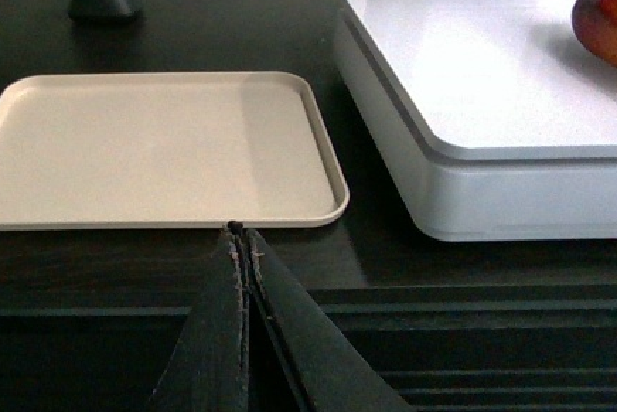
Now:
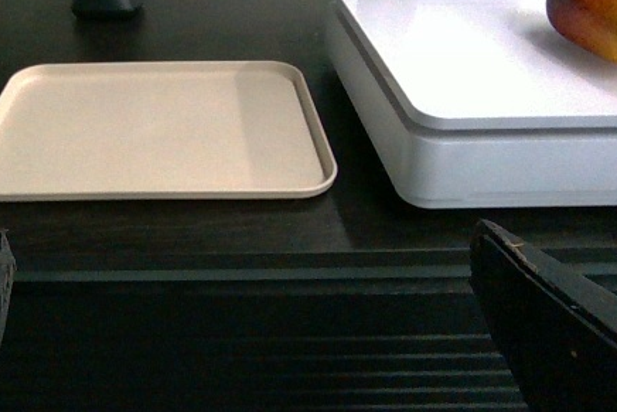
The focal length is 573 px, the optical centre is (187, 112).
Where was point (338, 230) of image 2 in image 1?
[351, 262]
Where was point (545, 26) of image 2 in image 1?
[569, 38]
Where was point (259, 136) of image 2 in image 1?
[266, 156]
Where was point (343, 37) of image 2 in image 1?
[353, 49]
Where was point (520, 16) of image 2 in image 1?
[540, 25]
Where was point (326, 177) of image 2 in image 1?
[337, 204]
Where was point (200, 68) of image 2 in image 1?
[202, 79]
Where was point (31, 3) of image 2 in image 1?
[27, 7]
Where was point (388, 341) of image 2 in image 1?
[403, 379]
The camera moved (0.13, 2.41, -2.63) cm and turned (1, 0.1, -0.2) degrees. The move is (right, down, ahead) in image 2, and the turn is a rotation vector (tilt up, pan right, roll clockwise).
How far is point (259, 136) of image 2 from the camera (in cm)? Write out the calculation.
Same point in image 1: (266, 156)
Lens distortion: small
Corrected for the turn = (266, 156) rotated by (-1, -0.1, 0.2) degrees = (265, 166)
Shift in y = 166 - 136 = 30 px
Pixels from centre = 166 - 112 = 54 px
Depth = (focal length · move down - pixels from centre · move ahead) / shift = (573 · 2.41 - 54 · (-2.63)) / 30 = (1380.93 - (-142.02)) / 30 = 1522.95 / 30 = 50.8 cm
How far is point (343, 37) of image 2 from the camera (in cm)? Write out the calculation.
Same point in image 1: (353, 49)
Lens distortion: small
Corrected for the turn = (353, 49) rotated by (-1, -0.1, 0.2) degrees = (352, 60)
Shift in y = 60 - 37 = 23 px
Pixels from centre = 60 - 112 = -52 px
Depth = (focal length · move down - pixels from centre · move ahead) / shift = (573 · 2.41 - (-52) · (-2.63)) / 23 = (1380.93 - 136.76) / 23 = 1244.17 / 23 = 54.1 cm
